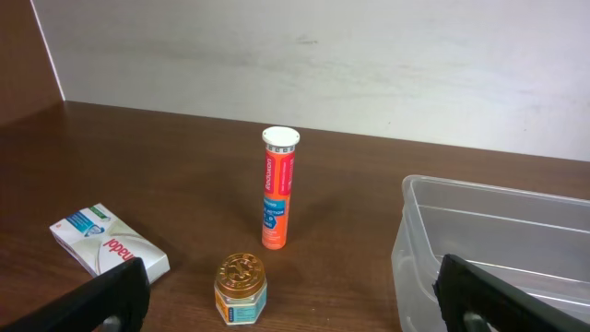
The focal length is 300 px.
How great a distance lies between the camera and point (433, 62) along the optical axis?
0.548 meters

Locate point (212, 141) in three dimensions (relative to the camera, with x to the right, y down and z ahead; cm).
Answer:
(-15.3, -4.6, 54.8)

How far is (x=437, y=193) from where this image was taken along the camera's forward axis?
30.5cm

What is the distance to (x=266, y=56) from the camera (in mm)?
573

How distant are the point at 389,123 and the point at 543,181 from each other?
286 millimetres

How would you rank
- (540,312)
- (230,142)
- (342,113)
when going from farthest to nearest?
(342,113), (230,142), (540,312)

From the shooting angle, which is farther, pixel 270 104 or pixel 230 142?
pixel 270 104

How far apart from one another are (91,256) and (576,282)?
19.79 inches

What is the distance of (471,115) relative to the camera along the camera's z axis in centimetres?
58.9

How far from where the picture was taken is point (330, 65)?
0.570m

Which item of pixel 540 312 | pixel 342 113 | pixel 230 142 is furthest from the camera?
pixel 342 113

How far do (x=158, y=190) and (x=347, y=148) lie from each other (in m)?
0.336

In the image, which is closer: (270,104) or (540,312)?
(540,312)

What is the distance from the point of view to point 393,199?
438mm

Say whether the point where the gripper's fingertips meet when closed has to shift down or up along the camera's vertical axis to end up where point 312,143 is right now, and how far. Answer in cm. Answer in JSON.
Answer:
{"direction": "up", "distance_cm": 7.8}

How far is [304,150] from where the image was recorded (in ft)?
1.791

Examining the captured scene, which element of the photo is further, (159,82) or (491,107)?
(159,82)

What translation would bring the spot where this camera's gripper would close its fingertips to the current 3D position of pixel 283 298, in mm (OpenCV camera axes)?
(-11, 91, 187)

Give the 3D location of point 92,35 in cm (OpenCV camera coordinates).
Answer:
(-40.5, -26.0, 58.8)

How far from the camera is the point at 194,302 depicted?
0.271m

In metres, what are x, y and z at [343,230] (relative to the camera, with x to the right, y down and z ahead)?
(0.058, 0.079, 0.372)

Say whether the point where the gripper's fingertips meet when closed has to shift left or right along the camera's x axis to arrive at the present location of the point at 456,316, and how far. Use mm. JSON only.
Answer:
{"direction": "right", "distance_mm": 47}

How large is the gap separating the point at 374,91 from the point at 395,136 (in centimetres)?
10.9

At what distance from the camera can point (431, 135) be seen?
24.27 inches

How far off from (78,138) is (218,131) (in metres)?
0.239

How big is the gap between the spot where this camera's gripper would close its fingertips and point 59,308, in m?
0.059

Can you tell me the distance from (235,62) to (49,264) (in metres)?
0.438
